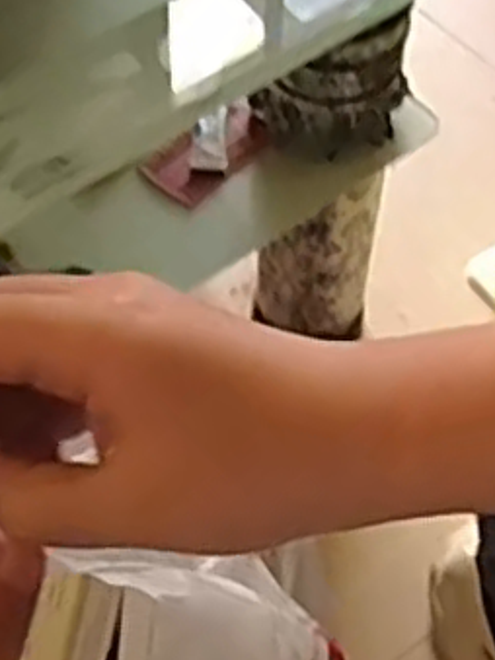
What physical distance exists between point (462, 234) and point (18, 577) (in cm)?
80.2

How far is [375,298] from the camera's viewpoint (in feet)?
3.07

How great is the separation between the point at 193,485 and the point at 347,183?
0.49 meters

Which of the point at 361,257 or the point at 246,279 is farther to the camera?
the point at 246,279

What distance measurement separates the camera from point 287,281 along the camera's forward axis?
854 millimetres

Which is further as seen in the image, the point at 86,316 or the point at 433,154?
the point at 433,154

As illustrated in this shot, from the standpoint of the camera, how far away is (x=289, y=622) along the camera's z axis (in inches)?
16.16

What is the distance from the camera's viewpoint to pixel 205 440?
27.0 cm

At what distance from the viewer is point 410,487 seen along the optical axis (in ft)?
0.95

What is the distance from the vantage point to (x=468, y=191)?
1.06 metres

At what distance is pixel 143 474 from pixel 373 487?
0.06 metres

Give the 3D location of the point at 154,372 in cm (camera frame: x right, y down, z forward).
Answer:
(-2.1, 1.0, 26.8)

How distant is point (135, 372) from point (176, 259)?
449 mm

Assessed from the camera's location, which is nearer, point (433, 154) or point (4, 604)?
point (4, 604)

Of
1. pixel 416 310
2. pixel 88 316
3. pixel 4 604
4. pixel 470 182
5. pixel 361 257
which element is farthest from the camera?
pixel 470 182

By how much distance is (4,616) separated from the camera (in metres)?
0.30

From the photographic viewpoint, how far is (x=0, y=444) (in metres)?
0.30

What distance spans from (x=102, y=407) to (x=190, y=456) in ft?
0.08

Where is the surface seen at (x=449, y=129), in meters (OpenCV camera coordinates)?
(0.182, -0.181, 1.069)

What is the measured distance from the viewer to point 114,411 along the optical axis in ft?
0.88

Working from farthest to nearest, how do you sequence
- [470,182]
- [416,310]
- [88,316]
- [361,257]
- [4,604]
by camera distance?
[470,182], [416,310], [361,257], [4,604], [88,316]

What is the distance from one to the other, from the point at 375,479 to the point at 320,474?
1.5cm

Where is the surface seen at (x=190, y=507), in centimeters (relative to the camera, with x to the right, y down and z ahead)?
(-1.3, 4.2, 27.5)
